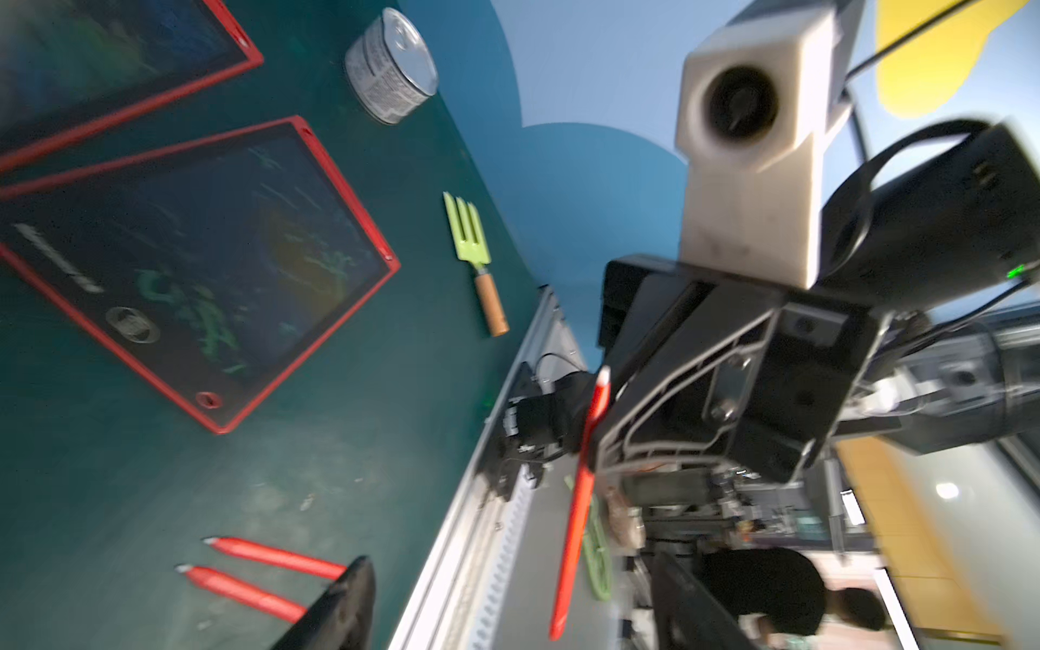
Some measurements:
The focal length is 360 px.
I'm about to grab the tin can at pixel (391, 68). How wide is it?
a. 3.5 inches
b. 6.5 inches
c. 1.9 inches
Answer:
a
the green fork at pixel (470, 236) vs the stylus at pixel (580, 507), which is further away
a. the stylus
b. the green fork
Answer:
b
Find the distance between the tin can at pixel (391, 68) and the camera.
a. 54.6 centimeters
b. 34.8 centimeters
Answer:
b
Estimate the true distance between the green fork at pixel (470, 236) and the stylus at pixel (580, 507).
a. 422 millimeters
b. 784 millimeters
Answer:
a
